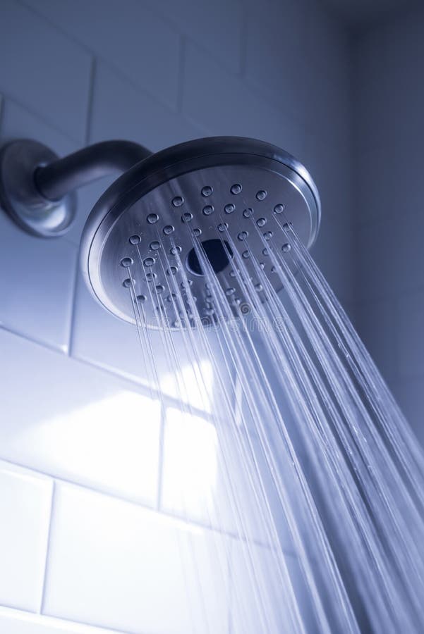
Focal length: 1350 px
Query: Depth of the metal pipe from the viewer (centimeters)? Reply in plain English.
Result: Somewhere near 87.4 cm.
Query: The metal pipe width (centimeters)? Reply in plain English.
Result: My estimate is 2.1 cm.
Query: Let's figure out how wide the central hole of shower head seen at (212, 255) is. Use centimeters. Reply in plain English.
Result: roughly 2.8 cm
